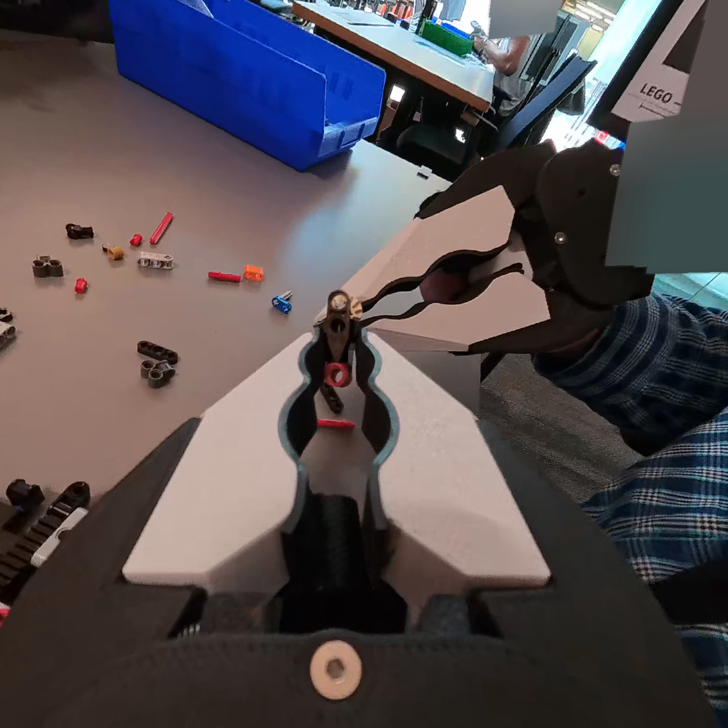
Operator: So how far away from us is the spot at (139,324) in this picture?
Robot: 0.251 metres
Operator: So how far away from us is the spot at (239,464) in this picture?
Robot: 0.080 metres
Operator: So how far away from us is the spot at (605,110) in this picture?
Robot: 0.670 metres
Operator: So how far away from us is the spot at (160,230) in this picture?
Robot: 0.318 metres
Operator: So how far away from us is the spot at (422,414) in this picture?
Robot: 0.096 metres
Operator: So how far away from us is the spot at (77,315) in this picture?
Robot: 0.237 metres
